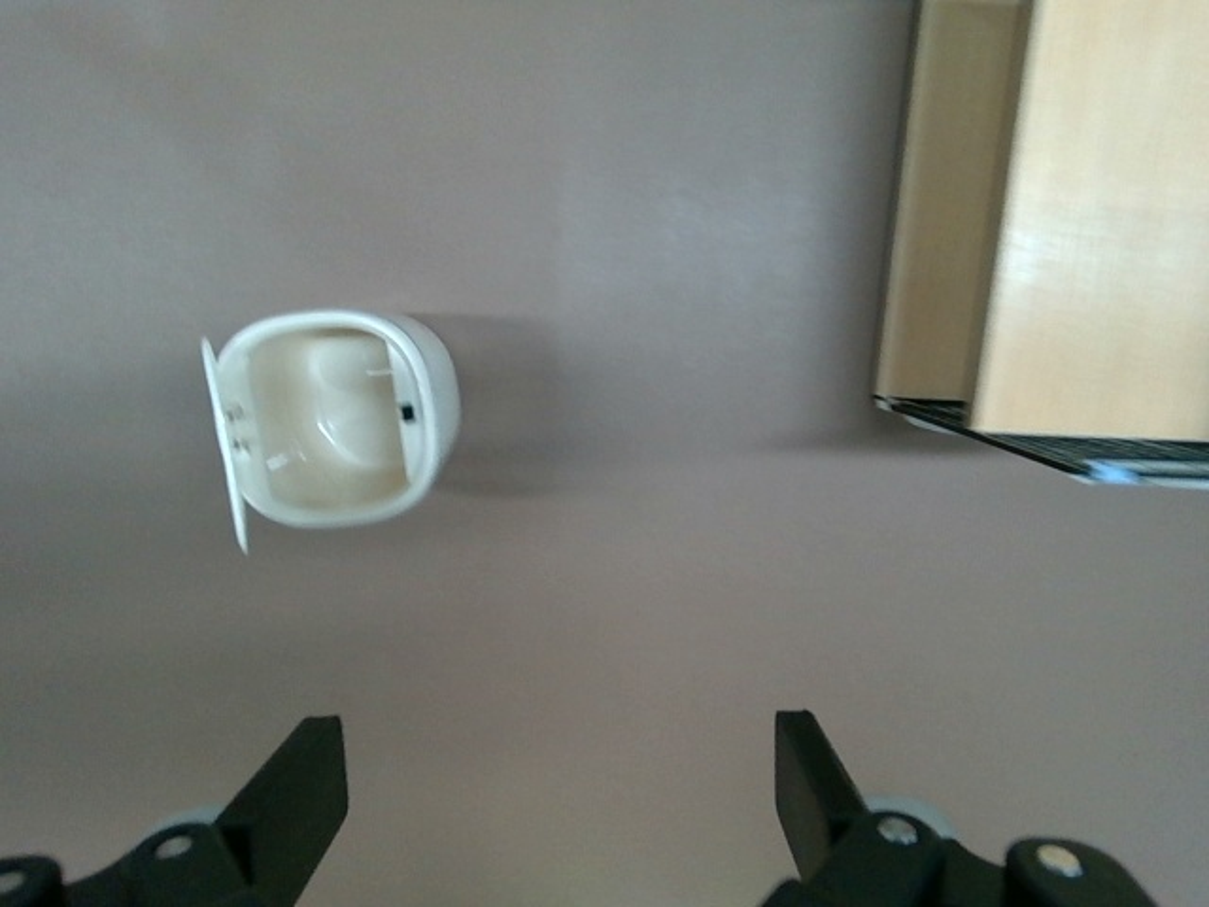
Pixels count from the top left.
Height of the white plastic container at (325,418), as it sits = 14.1 cm
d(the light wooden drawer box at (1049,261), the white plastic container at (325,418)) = 46.5 cm
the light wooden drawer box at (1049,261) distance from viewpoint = 41.6 cm
